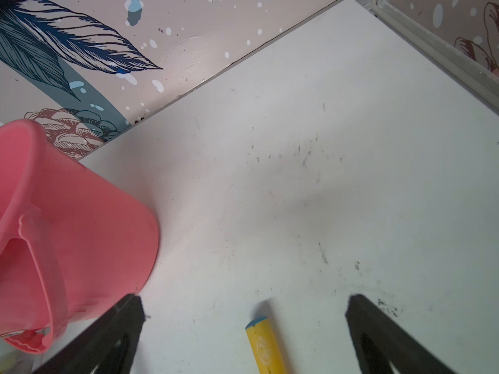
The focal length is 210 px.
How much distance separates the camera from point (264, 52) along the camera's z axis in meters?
0.406

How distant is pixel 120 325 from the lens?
80mm

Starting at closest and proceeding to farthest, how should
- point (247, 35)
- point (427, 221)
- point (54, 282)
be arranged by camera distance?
point (54, 282) < point (427, 221) < point (247, 35)

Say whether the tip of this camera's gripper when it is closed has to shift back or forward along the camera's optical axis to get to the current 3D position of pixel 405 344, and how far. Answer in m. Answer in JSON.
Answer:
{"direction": "back", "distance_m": 0.030}

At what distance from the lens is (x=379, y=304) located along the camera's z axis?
20.1 centimetres

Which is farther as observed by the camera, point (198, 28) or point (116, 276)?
point (198, 28)

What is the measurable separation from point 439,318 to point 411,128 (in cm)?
18.6

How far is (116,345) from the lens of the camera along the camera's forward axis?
80mm

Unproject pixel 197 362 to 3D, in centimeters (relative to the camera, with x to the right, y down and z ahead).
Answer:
(-5.9, 18.3, 23.5)

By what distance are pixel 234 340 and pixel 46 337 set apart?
0.605 feet

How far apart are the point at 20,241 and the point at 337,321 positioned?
0.899ft

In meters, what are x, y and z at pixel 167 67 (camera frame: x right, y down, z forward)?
(-0.176, -0.239, 0.444)

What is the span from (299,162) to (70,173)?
10.15 inches

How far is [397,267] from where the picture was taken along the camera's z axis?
8.15 inches

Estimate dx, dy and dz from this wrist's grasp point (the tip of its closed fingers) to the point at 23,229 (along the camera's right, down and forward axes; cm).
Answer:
(-15.8, -2.2, 4.9)

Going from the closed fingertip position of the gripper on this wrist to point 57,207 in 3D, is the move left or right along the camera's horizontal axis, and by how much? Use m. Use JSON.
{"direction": "left", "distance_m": 0.164}

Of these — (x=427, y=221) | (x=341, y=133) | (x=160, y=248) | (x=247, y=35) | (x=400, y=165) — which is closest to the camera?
(x=427, y=221)

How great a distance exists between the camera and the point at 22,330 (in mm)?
200

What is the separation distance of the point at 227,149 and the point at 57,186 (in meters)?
0.217

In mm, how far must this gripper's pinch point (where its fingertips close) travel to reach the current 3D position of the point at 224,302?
176

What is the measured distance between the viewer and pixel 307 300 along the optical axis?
0.222 meters

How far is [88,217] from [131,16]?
0.361m

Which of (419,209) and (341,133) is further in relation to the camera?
(341,133)

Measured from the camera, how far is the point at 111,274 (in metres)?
0.235

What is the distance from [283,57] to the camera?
381 mm

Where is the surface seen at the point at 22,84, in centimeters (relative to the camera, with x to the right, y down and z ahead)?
(-44.4, -18.8, 39.7)
